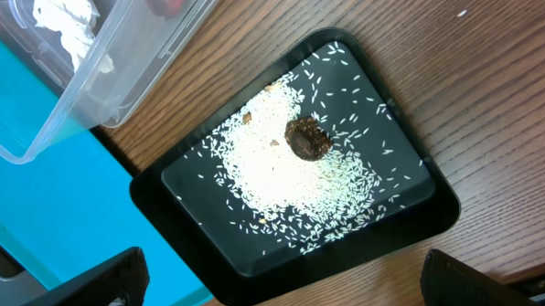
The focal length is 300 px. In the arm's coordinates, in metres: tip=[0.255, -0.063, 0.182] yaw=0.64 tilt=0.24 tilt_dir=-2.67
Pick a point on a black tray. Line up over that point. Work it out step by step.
Black tray: pixel (245, 275)
Spot straight below the gripper: (333, 117)
Offset right in the picture ~ -0.092 m
Offset up in the picture ~ -0.204 m
Picture right, in the arm's axes = (cos(yaw), sin(yaw)) = (cos(0.64), sin(0.64)) = (0.802, 0.597)
Picture up, in the arm's axes = (-sin(yaw), cos(yaw)) = (-0.597, 0.802)
Move = offset right * picture right + offset up * picture up = -0.092 * (0.802, 0.597) + (-0.204) * (-0.597, 0.802) = (0.048, -0.219) m
Target = tip + move = (0.255, -0.063) + (0.048, -0.219) = (0.303, -0.282) m
Length of the move = sqrt(0.048**2 + (-0.219)**2) = 0.224 m
Already lined up (within 0.02 m)? 0.224 >= 0.02, so no
